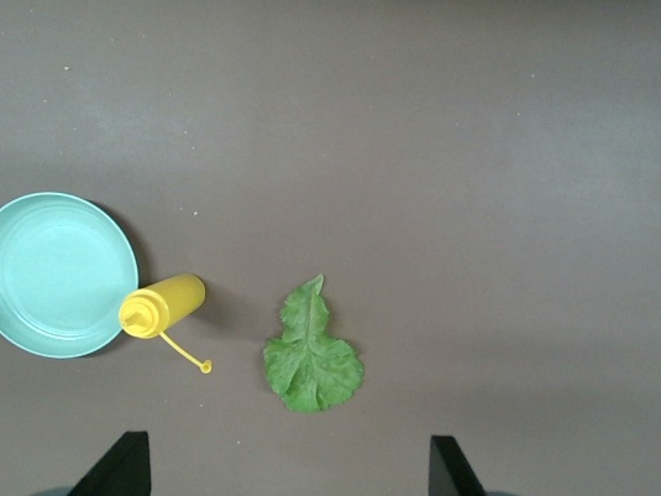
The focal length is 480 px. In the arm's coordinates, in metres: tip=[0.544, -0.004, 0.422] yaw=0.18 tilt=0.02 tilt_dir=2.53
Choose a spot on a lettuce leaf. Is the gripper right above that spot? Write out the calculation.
Lettuce leaf: pixel (310, 356)
Spot straight below the gripper: (319, 286)
Gap right in the picture ≈ -0.011 m
Gap up in the picture ≈ -0.085 m
Picture right, in the arm's axes = (cos(yaw), sin(yaw)) = (cos(0.18), sin(0.18)) = (0.984, 0.179)
Picture up, in the arm's axes = (-sin(yaw), cos(yaw)) = (-0.179, 0.984)
Move = gap right × picture right + gap up × picture up = -0.011 × (0.984, 0.179) + (-0.085) × (-0.179, 0.984) = (0.004, -0.086) m
Goal = tip + move = (0.544, -0.004) + (0.004, -0.086) = (0.548, -0.090) m
Distance to move = √(0.004² + (-0.086)²) = 0.086 m
Lined up (within 0.02 m)? 0.086 ≥ 0.02, so no
